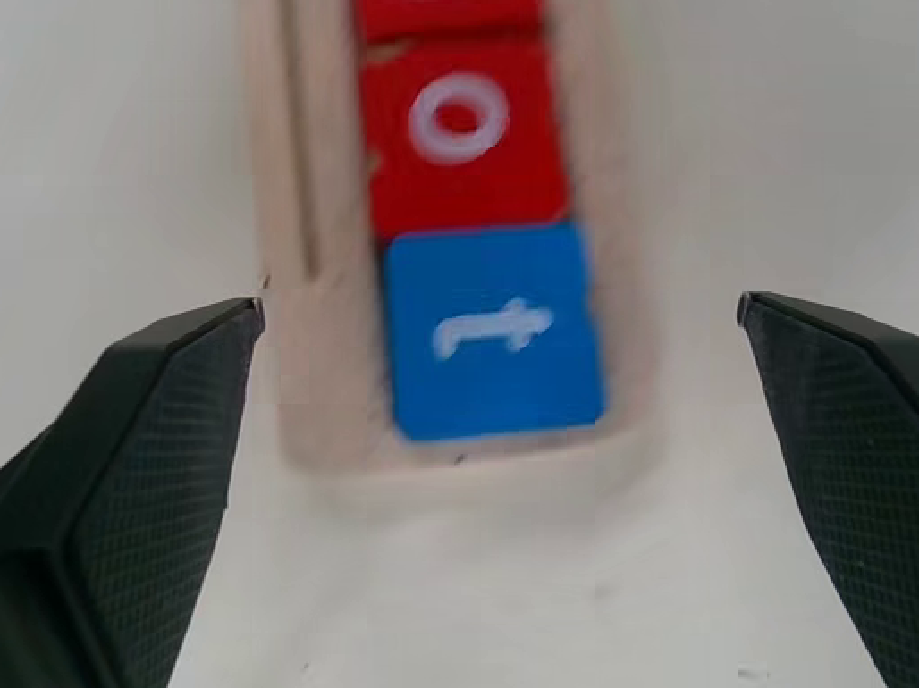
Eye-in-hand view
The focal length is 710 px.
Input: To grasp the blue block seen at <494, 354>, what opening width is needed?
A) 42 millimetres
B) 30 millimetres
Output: B)
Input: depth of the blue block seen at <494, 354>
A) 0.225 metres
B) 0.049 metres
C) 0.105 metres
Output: C)
